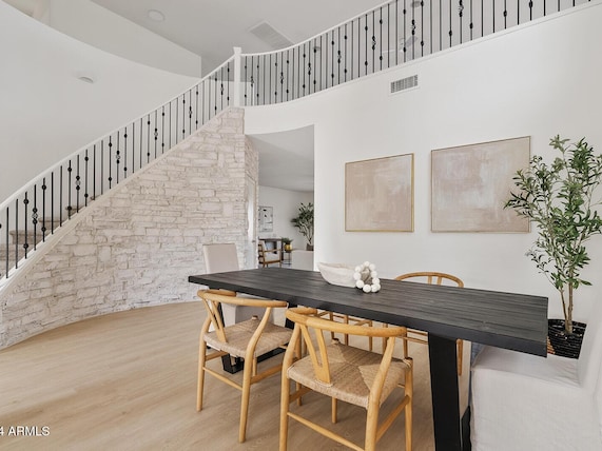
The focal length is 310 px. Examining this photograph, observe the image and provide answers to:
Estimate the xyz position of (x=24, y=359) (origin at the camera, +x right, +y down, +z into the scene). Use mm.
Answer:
(-2500, 1218, 2870)

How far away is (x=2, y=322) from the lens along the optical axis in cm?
315

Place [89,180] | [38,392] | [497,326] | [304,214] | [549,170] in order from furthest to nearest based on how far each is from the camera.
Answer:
[304,214]
[89,180]
[549,170]
[38,392]
[497,326]

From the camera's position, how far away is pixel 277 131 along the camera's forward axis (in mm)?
5052

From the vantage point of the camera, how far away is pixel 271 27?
241 inches

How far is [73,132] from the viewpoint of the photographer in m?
5.17

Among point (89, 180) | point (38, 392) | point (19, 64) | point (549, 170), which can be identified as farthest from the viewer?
point (89, 180)

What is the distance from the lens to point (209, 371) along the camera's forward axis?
1938 millimetres

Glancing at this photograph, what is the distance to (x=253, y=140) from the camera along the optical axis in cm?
558

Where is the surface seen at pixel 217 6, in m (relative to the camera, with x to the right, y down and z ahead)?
(-1.52, -4.03, 5.69)

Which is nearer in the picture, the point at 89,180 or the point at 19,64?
the point at 19,64

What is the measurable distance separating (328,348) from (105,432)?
1384 millimetres

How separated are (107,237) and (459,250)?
4560mm

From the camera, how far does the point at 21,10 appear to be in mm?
4890

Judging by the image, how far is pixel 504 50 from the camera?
3.08 meters

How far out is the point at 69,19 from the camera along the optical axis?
18.4 feet

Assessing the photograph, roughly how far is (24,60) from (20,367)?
14.5 ft

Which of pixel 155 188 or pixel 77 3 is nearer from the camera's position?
pixel 155 188

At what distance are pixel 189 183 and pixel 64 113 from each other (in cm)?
230

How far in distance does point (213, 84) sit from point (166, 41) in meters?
1.57

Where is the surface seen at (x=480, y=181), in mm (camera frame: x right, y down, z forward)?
(1892, -463, 3154)

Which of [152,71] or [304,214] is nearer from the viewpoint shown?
[152,71]

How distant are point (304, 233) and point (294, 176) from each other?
3.31 m
